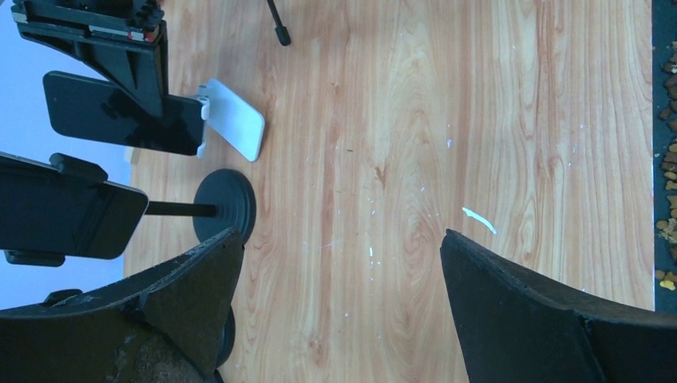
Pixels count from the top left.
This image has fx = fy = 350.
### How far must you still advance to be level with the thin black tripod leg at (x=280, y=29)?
approximately 32.6cm

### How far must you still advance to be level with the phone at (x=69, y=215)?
approximately 7.9cm

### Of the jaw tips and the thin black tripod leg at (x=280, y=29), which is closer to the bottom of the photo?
the jaw tips

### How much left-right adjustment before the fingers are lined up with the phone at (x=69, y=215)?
left by 22.2cm

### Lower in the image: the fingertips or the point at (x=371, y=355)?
the point at (x=371, y=355)

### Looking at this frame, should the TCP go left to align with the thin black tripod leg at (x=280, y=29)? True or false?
true

